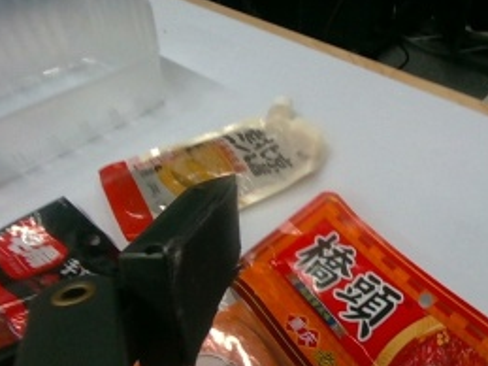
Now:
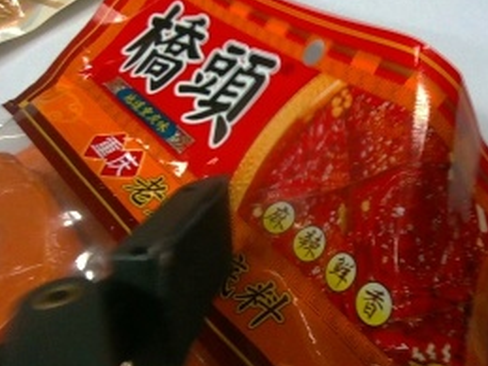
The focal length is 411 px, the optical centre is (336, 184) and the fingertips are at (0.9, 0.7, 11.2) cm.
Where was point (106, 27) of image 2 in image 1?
[286, 235]
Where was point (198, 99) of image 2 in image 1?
[349, 304]
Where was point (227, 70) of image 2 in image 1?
[368, 291]
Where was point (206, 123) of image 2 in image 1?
[355, 323]
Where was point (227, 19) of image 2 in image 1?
[367, 256]
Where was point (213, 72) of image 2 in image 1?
[359, 289]
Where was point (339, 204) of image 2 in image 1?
out of view
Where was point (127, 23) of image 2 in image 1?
[300, 236]
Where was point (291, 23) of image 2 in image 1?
[411, 275]
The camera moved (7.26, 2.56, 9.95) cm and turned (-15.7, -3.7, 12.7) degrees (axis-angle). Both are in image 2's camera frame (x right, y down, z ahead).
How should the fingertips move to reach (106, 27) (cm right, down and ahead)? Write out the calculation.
In image 1: (286, 235)
Lens distortion: small
Without the rotation = (286, 235) rotated by (15.7, 3.7, -12.7) degrees = (313, 129)
Disparity in x = 313 - 106 = 207 px
Pixels from centre = 313 - 336 = -23 px
Depth = (focal length * move right - pixels from centre * move ahead) / disparity = (411 * 7.26 - (-23) * 9.95) / 207 = (2983.86 - (-228.85)) / 207 = 3212.71 / 207 = 15.5 cm
Right of the camera = (x - centre x) * depth / focal length = (106 - 336) * 15.5 / 411 = -8.7 cm
Down from the camera = (y - centre y) * depth / focal length = (27 - 184) * 15.5 / 411 = -5.9 cm
Offset = (right, down, depth) - fingertips = (-8.7, -5.9, 15.5) - (0.9, 0.7, 11.2) = (-9.6, -6.6, 4.3) cm
Is that point where the fingertips would close? no
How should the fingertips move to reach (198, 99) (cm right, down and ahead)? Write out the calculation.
In image 1: (349, 304)
Lens distortion: small
Without the rotation = (349, 304) rotated by (15.7, 3.7, -12.7) degrees = (388, 181)
Disparity in x = 388 - 198 = 190 px
Pixels from centre = 388 - 336 = 52 px
Depth = (focal length * move right - pixels from centre * move ahead) / disparity = (411 * 7.26 - 52 * 9.95) / 190 = (2983.86 - 517.4) / 190 = 2466.46 / 190 = 13.0 cm
Right of the camera = (x - centre x) * depth / focal length = (198 - 336) * 13.0 / 411 = -4.4 cm
Down from the camera = (y - centre y) * depth / focal length = (99 - 184) * 13.0 / 411 = -2.7 cm
Offset = (right, down, depth) - fingertips = (-4.4, -2.7, 13.0) - (0.9, 0.7, 11.2) = (-5.3, -3.4, 1.8) cm
Is that point where the fingertips would close? no
